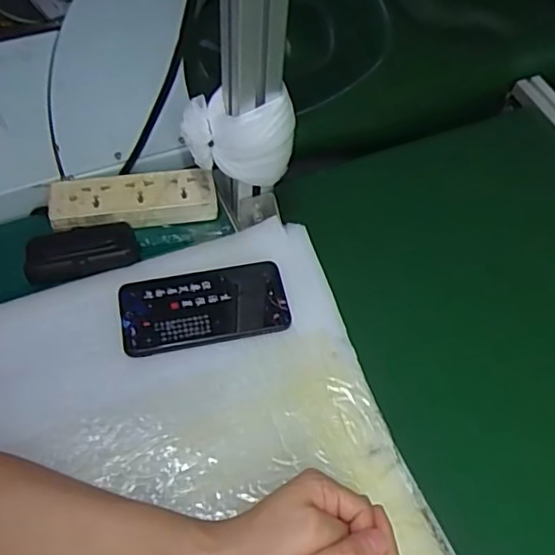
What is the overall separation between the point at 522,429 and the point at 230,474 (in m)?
0.450

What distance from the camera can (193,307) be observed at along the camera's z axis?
56.0 centimetres

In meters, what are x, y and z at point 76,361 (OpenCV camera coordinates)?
(-0.184, 0.077, 0.538)

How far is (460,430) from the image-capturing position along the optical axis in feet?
2.593

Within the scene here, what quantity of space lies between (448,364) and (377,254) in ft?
0.589

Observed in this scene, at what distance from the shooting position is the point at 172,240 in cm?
65.3

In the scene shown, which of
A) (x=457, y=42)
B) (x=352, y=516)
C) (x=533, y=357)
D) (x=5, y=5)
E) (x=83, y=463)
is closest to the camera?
(x=352, y=516)

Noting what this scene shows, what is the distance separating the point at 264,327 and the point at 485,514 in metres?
0.434

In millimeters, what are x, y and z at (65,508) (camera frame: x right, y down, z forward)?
(-146, 159, 405)

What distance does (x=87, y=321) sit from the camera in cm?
55.7

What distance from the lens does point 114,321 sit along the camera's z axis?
0.555 metres

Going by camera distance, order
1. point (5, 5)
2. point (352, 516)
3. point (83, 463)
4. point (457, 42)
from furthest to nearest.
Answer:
point (5, 5) → point (457, 42) → point (83, 463) → point (352, 516)

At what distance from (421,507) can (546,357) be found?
0.353 m

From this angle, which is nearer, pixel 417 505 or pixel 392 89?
pixel 417 505

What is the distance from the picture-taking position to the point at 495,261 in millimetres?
740

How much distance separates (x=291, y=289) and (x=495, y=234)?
0.987 ft

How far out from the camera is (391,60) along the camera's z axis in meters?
0.751

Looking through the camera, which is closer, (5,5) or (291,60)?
(291,60)

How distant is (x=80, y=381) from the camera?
1.736 ft

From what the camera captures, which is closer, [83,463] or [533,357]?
[83,463]

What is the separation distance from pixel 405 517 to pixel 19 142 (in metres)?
0.563

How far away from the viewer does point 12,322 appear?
553mm

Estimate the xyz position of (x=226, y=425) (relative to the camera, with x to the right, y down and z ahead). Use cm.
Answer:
(-4.5, 12.9, 51.4)
